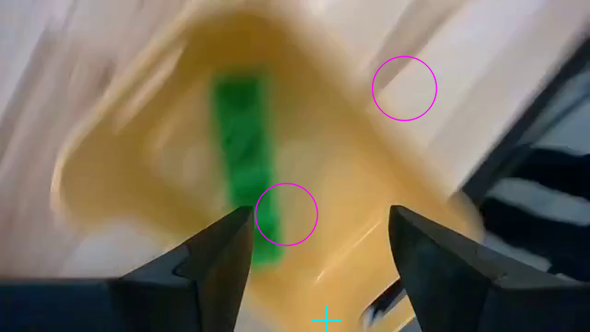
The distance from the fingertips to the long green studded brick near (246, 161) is 10.8cm.
